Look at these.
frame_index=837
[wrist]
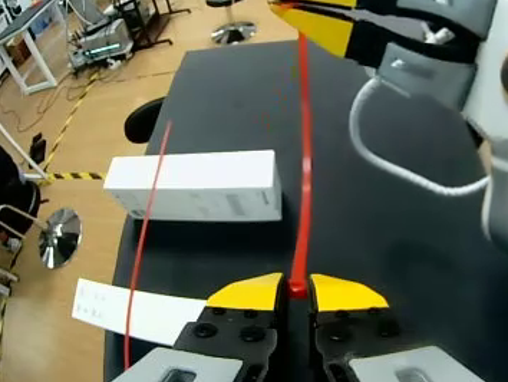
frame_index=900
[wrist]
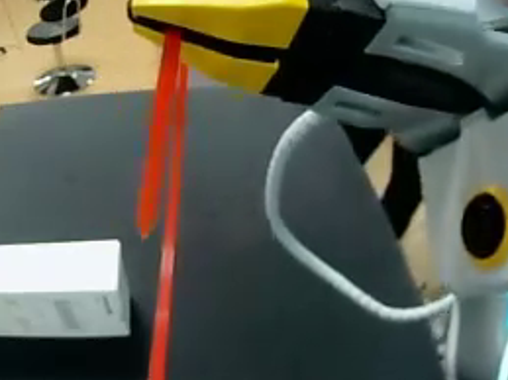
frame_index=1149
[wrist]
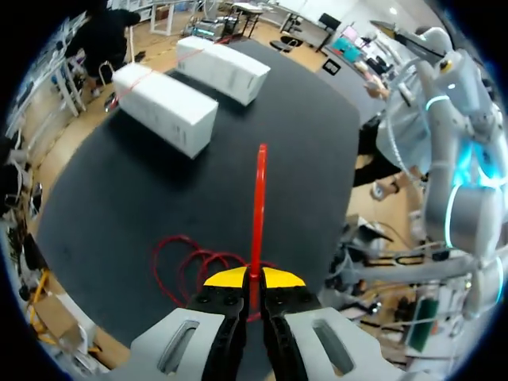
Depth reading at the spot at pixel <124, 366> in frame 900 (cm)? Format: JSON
{"result_cm": 42}
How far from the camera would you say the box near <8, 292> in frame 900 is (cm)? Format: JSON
{"result_cm": 35}
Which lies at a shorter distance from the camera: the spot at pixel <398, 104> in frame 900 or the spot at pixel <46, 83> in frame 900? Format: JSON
{"result": "spot at pixel <398, 104> in frame 900"}
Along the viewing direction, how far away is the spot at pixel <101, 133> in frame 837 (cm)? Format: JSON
{"result_cm": 191}
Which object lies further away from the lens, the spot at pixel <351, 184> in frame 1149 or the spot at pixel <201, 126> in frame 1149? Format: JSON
{"result": "spot at pixel <351, 184> in frame 1149"}
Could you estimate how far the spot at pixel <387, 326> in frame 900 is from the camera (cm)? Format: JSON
{"result_cm": 51}
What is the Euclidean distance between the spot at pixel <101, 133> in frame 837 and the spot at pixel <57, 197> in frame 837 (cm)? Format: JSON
{"result_cm": 54}
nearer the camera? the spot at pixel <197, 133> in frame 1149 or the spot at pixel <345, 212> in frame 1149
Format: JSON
{"result": "spot at pixel <197, 133> in frame 1149"}
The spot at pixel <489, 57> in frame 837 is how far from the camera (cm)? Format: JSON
{"result_cm": 11}
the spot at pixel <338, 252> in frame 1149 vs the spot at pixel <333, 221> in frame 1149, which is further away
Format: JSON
{"result": "spot at pixel <338, 252> in frame 1149"}
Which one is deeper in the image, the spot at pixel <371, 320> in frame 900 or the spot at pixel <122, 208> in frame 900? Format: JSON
{"result": "spot at pixel <122, 208> in frame 900"}
